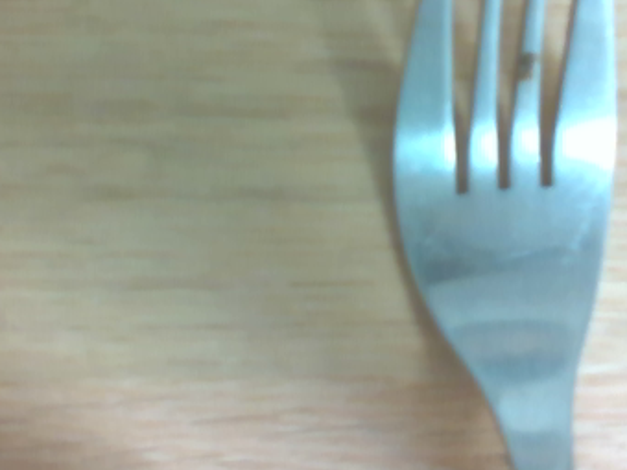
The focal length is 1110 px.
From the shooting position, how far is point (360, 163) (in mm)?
148

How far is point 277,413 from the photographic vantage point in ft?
0.489

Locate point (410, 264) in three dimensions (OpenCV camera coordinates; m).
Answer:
(0.013, 0.004, 0.149)

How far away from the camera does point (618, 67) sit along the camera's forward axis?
151mm

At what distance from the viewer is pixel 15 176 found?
14.3 cm

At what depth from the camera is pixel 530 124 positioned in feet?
0.493

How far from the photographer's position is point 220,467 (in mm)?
149

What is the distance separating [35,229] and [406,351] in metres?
0.051

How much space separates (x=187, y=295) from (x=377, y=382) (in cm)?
2.7

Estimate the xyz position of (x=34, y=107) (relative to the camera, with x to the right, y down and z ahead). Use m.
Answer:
(-0.036, -0.016, 0.142)

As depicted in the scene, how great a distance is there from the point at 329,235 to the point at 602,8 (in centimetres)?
4.7

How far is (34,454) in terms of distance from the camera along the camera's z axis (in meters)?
0.145

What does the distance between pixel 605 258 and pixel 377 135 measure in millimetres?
34

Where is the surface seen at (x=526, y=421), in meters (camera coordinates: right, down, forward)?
(0.028, 0.024, 0.153)

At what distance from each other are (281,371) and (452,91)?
4.3 centimetres

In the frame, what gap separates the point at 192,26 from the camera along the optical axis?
14.4 centimetres

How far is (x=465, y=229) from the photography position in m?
0.149

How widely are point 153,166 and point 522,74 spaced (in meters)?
0.050
